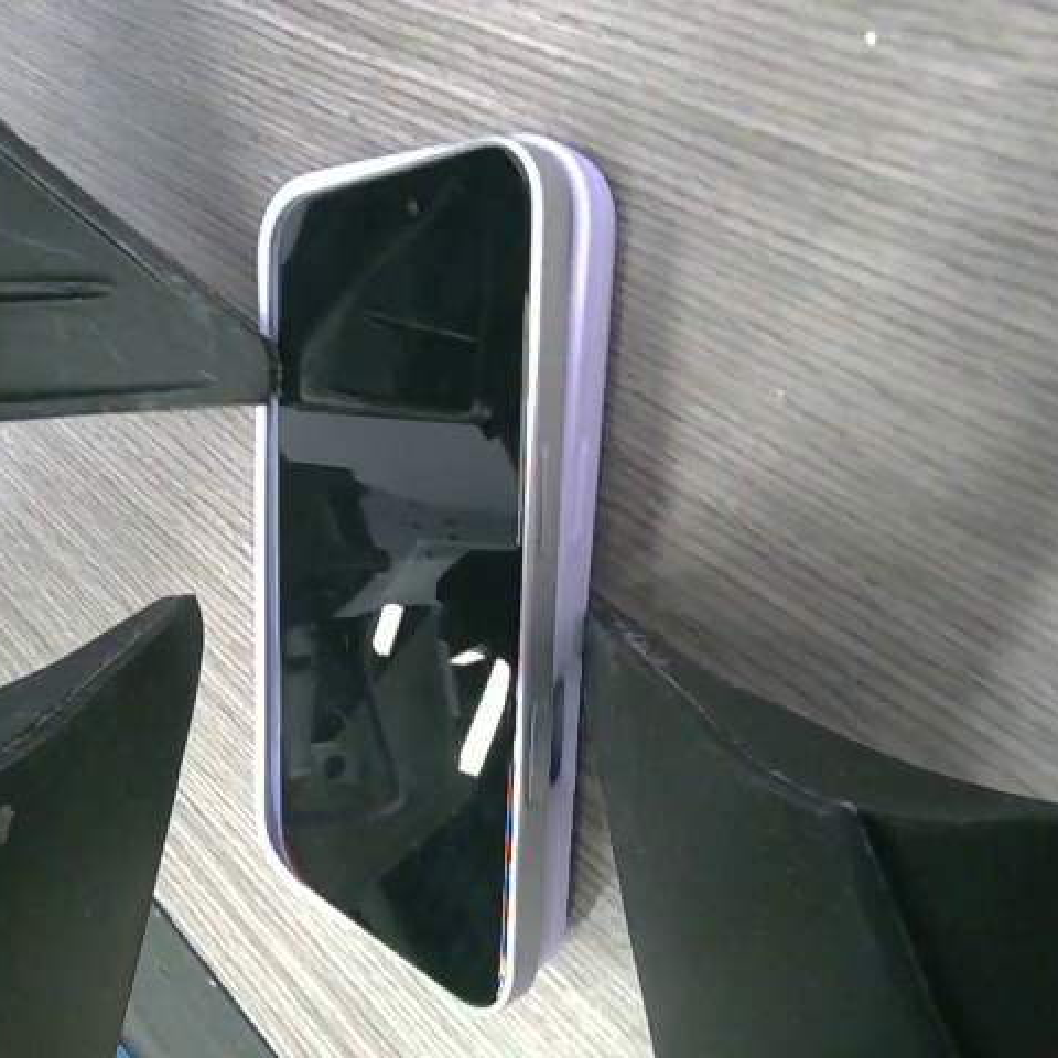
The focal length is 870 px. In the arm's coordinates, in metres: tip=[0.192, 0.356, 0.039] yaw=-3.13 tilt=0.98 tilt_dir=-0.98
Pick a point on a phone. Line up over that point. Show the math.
Phone: at (400, 552)
Going straight down, the gripper lands at: (415, 624)
Error right in the image: about -0.004 m
Error up in the image: about 0.012 m
Image right, in the arm's axes = (cos(yaw), sin(yaw)) = (cos(-3.13), sin(-3.13)) = (-1.000, -0.012)
Image up, in the arm's axes = (-sin(yaw), cos(yaw)) = (0.012, -1.000)
Move = error right * image right + error up * image up = -0.004 * (-1.000, -0.012) + 0.012 * (0.012, -1.000) = (0.004, -0.012) m
Goal = tip + move = (0.192, 0.356) + (0.004, -0.012) = (0.196, 0.344) m
Length of the move = sqrt(0.004^2 + (-0.012)^2) = 0.013 m
Lined up to begin with (within 0.02 m)? 0.013 < 0.02, so yes
